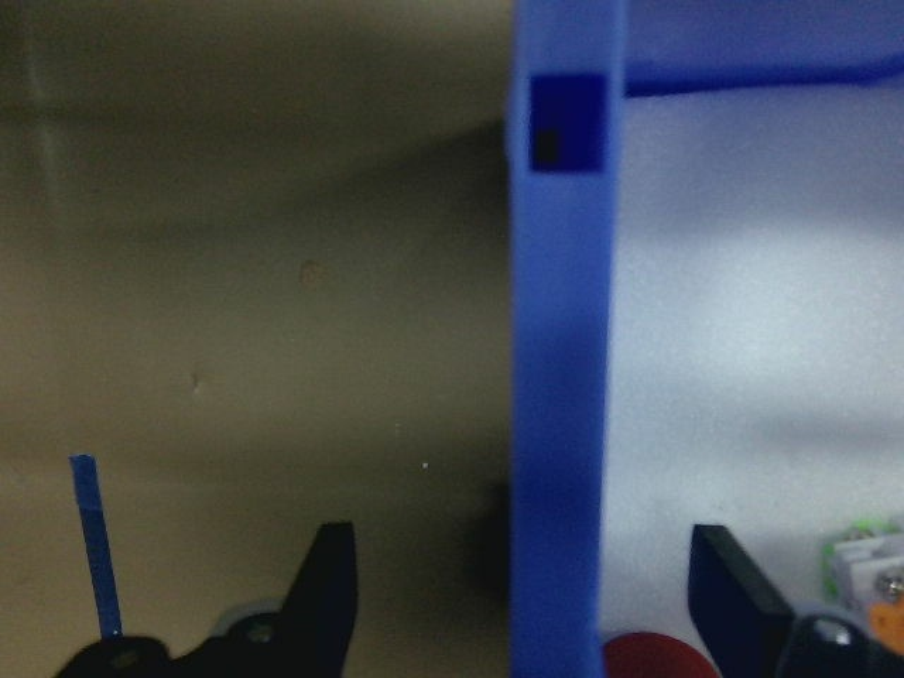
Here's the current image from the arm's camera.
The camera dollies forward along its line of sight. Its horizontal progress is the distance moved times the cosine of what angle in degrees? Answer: about 75°
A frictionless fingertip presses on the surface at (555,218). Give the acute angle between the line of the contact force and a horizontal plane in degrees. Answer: about 84°
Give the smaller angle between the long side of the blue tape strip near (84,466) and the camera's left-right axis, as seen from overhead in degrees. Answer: about 88°
